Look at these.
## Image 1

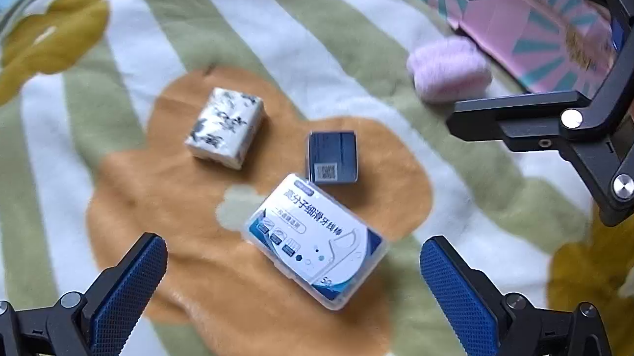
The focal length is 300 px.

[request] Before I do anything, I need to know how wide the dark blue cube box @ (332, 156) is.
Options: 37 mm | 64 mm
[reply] 37 mm
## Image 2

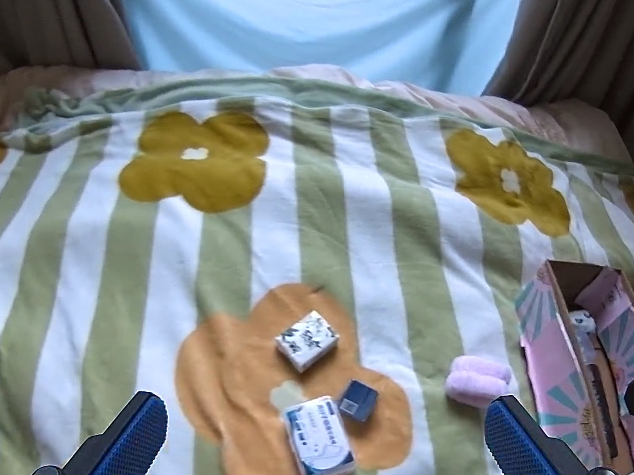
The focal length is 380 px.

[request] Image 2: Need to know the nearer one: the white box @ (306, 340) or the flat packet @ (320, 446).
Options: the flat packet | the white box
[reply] the flat packet
